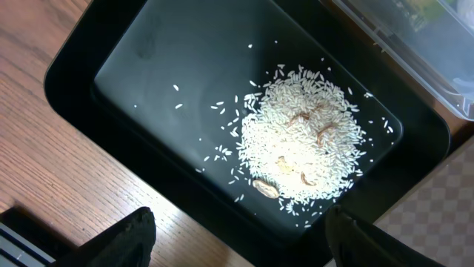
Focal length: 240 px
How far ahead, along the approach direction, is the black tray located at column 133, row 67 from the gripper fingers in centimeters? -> Something like 14.6 centimetres.
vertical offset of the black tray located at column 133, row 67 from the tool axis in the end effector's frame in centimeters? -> Go 3.2 centimetres up.
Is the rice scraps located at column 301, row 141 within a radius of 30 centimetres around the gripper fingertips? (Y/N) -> Y
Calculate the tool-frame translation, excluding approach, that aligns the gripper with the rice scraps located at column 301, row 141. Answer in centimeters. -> It's 5.6 centimetres right and 2.8 centimetres down.
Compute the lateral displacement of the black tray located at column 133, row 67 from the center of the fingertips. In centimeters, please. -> Roughly 9.3 centimetres left.
